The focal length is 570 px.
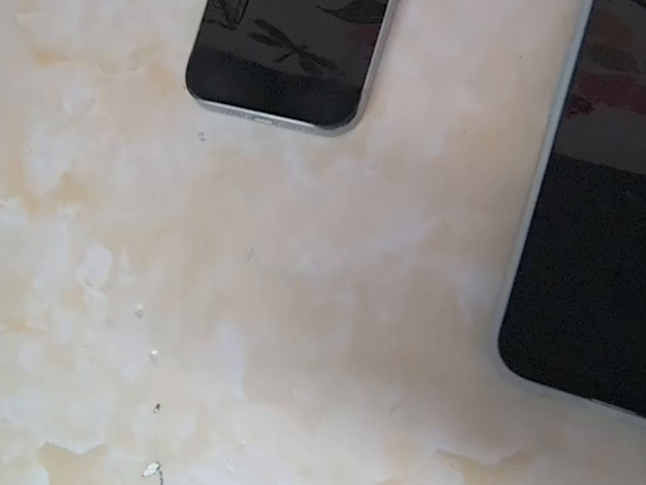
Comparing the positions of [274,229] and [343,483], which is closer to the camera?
[343,483]

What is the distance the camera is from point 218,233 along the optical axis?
21.4 cm

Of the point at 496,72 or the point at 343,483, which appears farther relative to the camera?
the point at 496,72

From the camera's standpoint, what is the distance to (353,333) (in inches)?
7.80

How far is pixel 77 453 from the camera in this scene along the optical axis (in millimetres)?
203

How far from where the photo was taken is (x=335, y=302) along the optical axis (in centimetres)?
20.1

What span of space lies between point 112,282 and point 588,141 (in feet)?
0.566

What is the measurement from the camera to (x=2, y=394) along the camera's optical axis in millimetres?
214

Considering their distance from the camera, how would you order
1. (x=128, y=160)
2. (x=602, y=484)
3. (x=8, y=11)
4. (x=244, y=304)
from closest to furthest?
(x=602, y=484)
(x=244, y=304)
(x=128, y=160)
(x=8, y=11)

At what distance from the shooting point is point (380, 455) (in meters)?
0.187

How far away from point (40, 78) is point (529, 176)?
0.656 ft

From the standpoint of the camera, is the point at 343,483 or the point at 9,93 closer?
the point at 343,483

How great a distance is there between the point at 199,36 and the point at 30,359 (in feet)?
0.450

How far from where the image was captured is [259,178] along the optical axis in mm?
216

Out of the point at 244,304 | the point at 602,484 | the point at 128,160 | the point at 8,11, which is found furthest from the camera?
the point at 8,11

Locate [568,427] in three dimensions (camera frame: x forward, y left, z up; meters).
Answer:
(0.182, -0.076, -0.055)

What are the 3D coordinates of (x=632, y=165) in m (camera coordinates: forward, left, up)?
(0.189, -0.094, 0.021)

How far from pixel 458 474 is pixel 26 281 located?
180 mm

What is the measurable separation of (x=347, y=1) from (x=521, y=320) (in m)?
0.122

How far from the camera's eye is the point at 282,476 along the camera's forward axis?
0.623 ft

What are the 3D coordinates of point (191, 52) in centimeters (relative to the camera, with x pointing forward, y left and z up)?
(23.4, 5.4, 7.0)

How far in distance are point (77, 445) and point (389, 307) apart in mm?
128

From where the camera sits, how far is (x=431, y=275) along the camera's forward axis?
0.653 ft
